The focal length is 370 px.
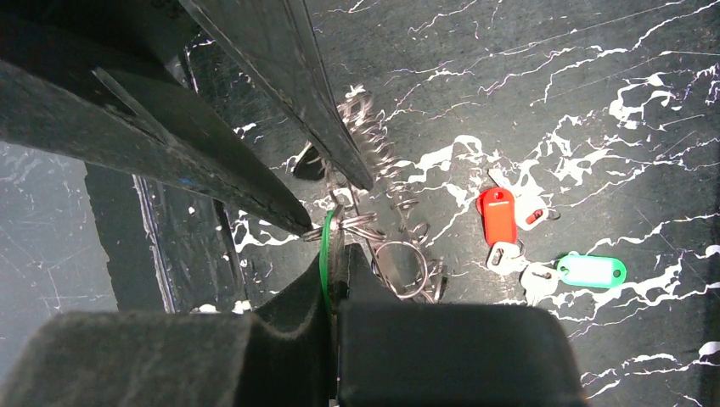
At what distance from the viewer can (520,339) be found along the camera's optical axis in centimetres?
3.2

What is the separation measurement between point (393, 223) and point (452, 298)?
0.075 meters

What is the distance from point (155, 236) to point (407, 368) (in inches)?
13.69

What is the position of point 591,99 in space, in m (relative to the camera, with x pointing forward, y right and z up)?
(0.264, 0.167, 0.078)

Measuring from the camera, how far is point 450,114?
28.0 centimetres

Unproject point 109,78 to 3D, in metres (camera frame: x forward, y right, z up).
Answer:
(0.077, -0.053, 0.027)

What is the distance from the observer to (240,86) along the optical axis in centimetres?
30.6

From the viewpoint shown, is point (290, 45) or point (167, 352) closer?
point (167, 352)

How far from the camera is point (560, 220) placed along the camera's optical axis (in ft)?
0.889

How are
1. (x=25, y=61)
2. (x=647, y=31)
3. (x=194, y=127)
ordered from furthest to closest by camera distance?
(x=647, y=31) → (x=194, y=127) → (x=25, y=61)

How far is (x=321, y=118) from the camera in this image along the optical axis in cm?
9.9

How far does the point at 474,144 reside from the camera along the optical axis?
278 mm

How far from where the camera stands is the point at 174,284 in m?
0.326

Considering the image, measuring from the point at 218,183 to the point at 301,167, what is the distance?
0.202 metres

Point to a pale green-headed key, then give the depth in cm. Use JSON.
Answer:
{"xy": [592, 272], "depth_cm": 26.5}

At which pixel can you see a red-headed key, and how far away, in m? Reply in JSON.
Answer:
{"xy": [497, 216], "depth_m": 0.270}

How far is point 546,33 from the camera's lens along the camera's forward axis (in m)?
0.266

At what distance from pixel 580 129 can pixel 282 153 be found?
22.8 cm

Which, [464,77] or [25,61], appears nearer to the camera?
[25,61]
